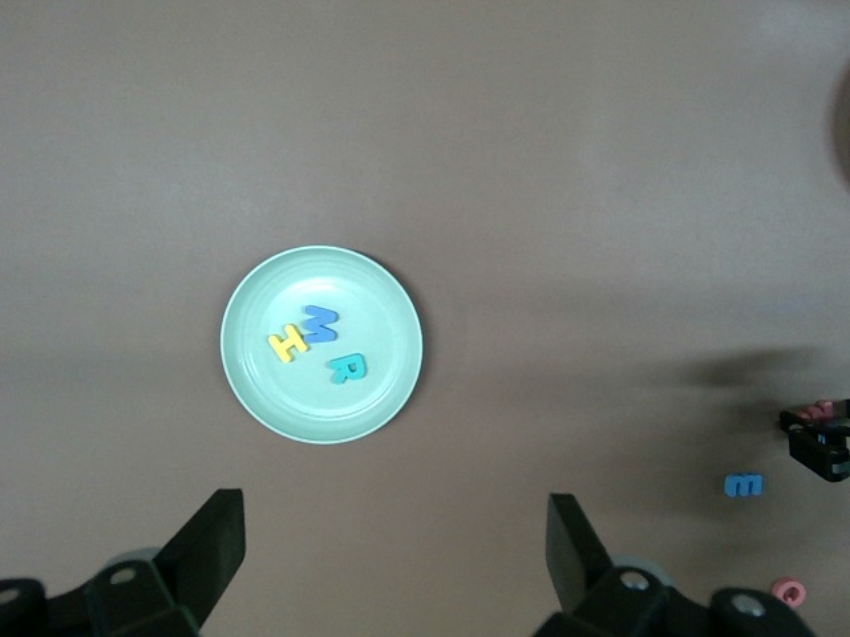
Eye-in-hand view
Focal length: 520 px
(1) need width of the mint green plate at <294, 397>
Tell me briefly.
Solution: About 199 mm across.
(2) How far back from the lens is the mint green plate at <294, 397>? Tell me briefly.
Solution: Roughly 534 mm from the viewpoint.
